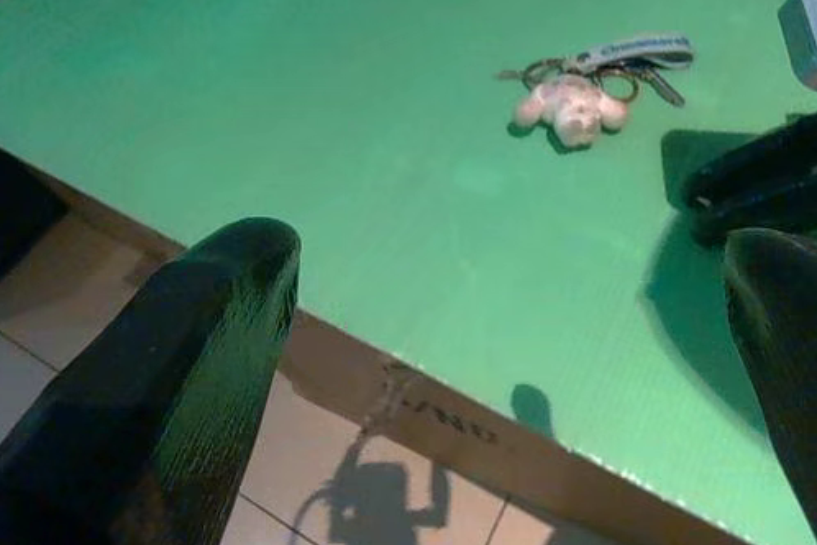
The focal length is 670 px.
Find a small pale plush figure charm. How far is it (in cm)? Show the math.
Pixel: (568, 102)
Endpoints: (531, 93), (617, 129)
Span in the image = sqrt((617 - 531)^2 + (129 - 93)^2) = 93 px
True span ≈ 4.5 cm
Distance = focal length * true span / span in the image = 670 * 4.5 / 93 = 32.4 cm
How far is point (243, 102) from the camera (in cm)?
35.4
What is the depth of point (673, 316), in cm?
26.7
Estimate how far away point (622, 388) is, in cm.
25.3
